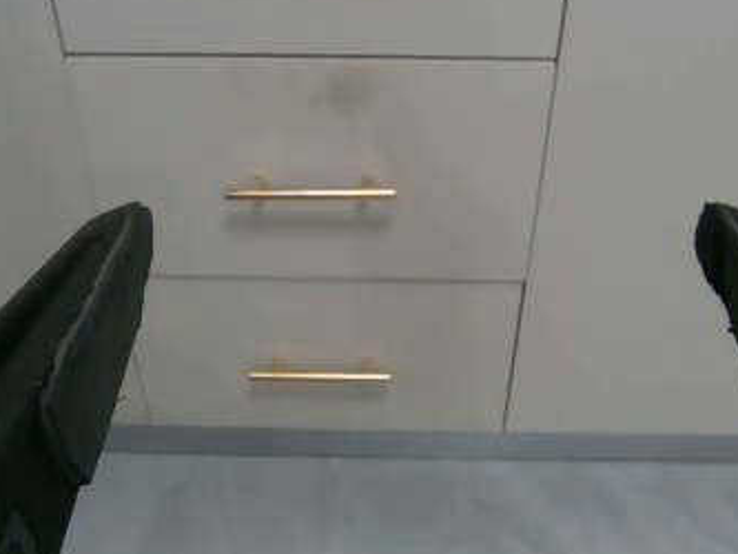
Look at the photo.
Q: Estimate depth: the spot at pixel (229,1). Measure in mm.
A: 548 mm
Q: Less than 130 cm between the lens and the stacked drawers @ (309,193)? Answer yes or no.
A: yes
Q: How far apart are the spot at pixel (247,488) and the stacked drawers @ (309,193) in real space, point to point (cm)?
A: 40.7 cm
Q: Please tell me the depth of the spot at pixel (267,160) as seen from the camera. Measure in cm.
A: 63.5 cm
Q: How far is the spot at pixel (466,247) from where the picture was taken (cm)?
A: 68.9 cm
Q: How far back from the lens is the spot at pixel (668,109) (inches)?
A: 23.4 in
